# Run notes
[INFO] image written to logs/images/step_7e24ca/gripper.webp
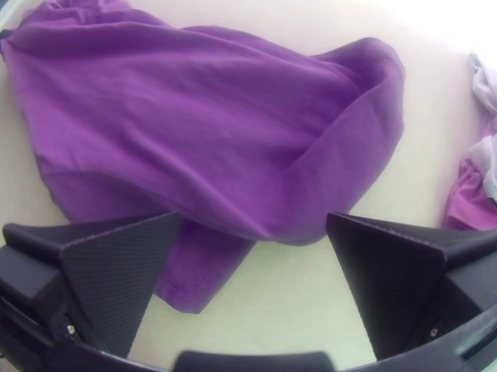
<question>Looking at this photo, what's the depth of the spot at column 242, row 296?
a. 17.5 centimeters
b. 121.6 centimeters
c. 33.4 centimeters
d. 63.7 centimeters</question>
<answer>a.</answer>
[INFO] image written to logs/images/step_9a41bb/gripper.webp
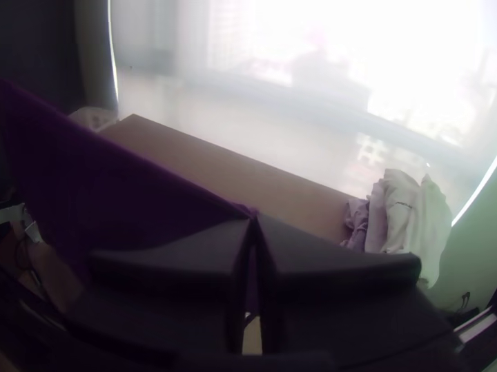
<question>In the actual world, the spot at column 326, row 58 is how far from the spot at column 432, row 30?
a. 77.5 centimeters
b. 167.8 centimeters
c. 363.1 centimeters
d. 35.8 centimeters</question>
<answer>d.</answer>
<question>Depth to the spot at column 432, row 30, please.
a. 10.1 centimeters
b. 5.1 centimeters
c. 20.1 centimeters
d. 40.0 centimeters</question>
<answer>d.</answer>
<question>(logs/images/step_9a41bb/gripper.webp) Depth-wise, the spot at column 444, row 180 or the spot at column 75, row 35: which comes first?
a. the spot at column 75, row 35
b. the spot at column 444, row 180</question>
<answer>b.</answer>
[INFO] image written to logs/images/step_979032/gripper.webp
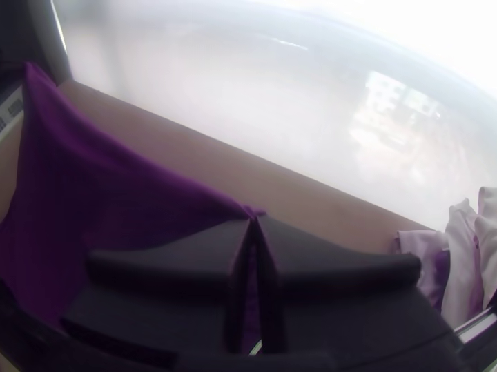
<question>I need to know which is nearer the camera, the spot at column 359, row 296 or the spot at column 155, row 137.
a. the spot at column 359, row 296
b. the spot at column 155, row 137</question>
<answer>a.</answer>
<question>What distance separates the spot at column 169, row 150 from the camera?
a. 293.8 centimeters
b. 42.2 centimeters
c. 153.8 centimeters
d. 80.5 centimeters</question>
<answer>b.</answer>
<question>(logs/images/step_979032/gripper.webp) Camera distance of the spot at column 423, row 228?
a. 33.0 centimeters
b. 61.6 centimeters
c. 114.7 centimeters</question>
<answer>a.</answer>
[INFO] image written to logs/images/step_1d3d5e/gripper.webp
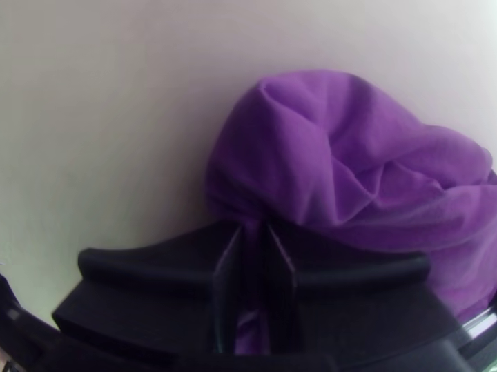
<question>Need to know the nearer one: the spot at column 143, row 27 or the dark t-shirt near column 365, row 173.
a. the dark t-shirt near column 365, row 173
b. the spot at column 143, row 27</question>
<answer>b.</answer>
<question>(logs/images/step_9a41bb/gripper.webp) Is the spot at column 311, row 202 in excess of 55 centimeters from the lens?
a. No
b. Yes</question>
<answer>b.</answer>
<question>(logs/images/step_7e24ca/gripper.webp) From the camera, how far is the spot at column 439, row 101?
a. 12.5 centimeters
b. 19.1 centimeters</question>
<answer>b.</answer>
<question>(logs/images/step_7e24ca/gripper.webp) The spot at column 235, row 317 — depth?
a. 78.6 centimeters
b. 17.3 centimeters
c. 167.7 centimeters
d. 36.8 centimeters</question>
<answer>b.</answer>
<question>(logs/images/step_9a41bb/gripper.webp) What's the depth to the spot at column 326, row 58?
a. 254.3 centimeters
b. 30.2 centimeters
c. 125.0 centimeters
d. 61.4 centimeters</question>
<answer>d.</answer>
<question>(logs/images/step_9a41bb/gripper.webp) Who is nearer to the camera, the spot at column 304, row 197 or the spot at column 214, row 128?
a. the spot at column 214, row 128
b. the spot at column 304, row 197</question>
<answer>b.</answer>
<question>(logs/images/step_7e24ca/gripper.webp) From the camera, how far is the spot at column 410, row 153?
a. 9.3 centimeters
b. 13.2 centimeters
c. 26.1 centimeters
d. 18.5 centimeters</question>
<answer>d.</answer>
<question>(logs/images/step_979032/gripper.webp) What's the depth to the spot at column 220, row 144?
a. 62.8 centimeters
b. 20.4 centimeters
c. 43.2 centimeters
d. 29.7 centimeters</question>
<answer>c.</answer>
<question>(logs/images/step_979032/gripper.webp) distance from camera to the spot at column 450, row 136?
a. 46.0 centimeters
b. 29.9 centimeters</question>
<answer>b.</answer>
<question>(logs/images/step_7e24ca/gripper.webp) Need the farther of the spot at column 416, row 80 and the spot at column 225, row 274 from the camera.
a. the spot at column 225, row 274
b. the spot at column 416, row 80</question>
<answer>b.</answer>
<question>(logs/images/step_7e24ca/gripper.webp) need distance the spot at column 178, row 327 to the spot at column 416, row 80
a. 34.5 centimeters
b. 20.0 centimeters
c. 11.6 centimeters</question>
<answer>a.</answer>
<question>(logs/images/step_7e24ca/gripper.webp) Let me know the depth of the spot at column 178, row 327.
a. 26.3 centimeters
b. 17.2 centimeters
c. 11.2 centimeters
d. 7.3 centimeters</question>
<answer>b.</answer>
